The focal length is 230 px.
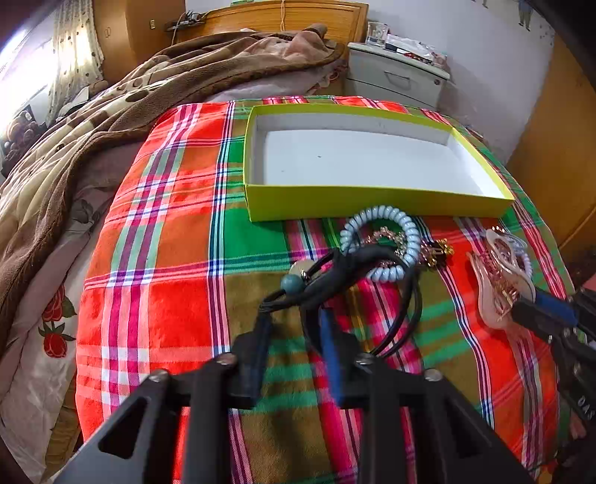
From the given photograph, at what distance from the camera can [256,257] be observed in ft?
0.480

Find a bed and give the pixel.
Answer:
(59, 212)

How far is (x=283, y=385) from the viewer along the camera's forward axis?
0.107 meters

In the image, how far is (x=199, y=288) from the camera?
132 mm

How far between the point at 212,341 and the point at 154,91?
1.655 feet

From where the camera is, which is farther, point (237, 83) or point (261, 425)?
point (237, 83)

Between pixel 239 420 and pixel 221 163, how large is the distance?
210 mm

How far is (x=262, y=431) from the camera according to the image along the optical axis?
92 mm

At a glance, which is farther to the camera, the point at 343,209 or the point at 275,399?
the point at 343,209

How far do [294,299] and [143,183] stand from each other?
18.9cm

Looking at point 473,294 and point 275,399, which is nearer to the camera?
point 275,399

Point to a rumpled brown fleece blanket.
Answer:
(123,93)

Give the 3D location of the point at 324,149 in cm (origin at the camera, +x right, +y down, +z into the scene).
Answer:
(3.1, -10.9, 21.5)

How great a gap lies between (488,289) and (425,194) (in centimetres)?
9.2

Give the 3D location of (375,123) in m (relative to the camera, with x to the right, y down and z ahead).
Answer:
(0.101, -0.167, 0.239)

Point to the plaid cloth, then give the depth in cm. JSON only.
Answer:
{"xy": [168, 261], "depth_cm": 14.1}

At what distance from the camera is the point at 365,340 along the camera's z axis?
12.2cm

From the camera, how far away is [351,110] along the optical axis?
0.743ft

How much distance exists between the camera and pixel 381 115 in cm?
23.1

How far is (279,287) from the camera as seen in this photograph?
13.5 cm
